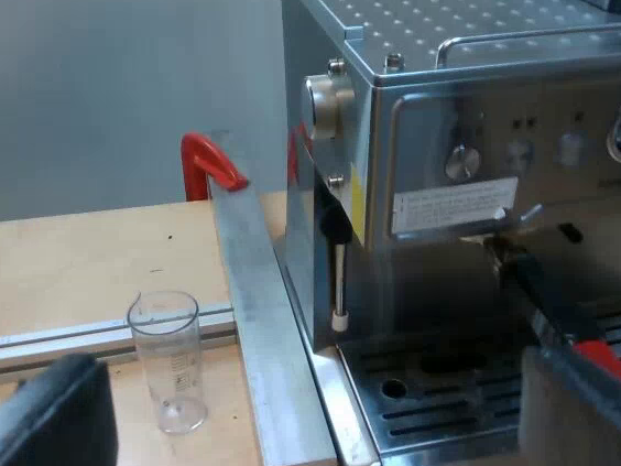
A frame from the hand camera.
measured depth of the red clamp at 211,163: 0.841 meters
the steam wand at 338,275 vs the long metal block at 261,320 farther: the long metal block
larger camera distance the espresso machine at 476,132 or the drip tray at 465,391: the drip tray
pixel 317,433 compared to pixel 34,186, nearer: pixel 317,433
depth of pixel 146,249: 0.752 meters
camera depth of pixel 149,188: 1.117 meters
